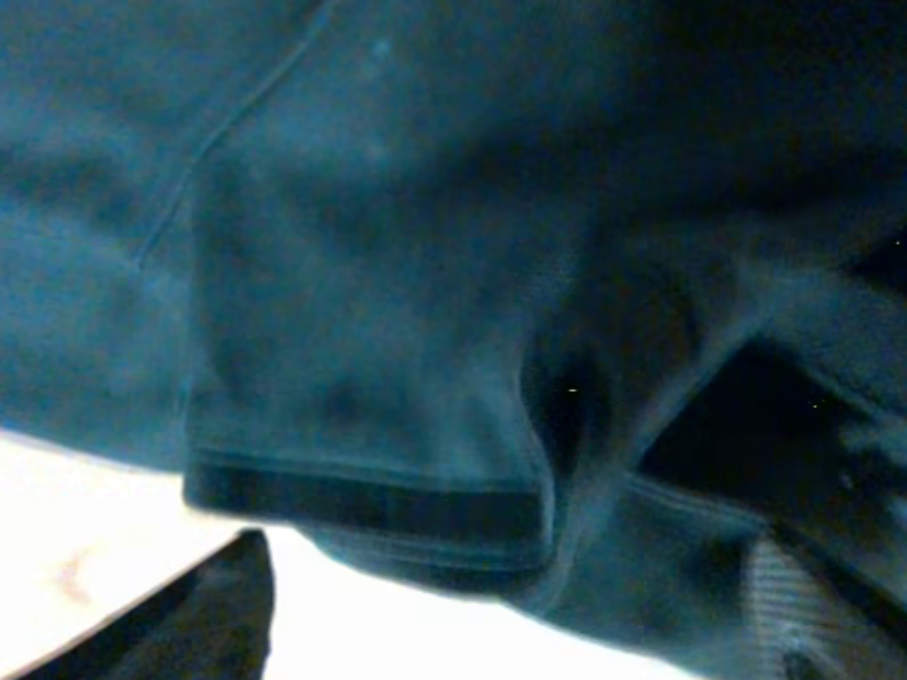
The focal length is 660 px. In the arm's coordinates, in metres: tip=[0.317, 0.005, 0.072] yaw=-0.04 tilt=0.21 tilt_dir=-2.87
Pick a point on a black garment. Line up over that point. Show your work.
Black garment: pixel (558, 275)
Going straight down, the gripper lands at: (571, 342)
Offset right in the image ≈ -0.002 m
Offset up in the image ≈ 0.021 m
Image right, in the arm's axes = (cos(yaw), sin(yaw)) = (cos(-0.04), sin(-0.04)) = (0.999, -0.040)
Image up, in the arm's axes = (-sin(yaw), cos(yaw)) = (0.040, 0.999)
Move = offset right × image right + offset up × image up = -0.002 × (0.999, -0.040) + 0.021 × (0.040, 0.999) = (-0.001, 0.021) m
Target = tip + move = (0.317, 0.005) + (-0.001, 0.021) = (0.316, 0.026) m
Length of the move = √((-0.001)² + 0.021²) = 0.021 m
Lined up to begin with (within 0.02 m)? 0.021 ≥ 0.02, so no
